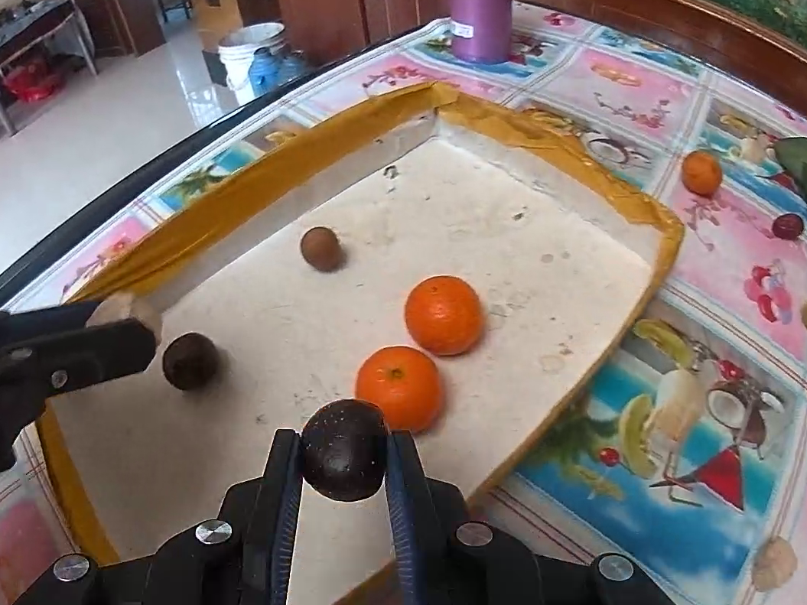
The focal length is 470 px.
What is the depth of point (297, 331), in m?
0.229
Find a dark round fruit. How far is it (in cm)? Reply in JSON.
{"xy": [344, 450], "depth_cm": 11.3}
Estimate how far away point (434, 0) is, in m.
1.188
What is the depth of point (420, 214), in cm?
26.3
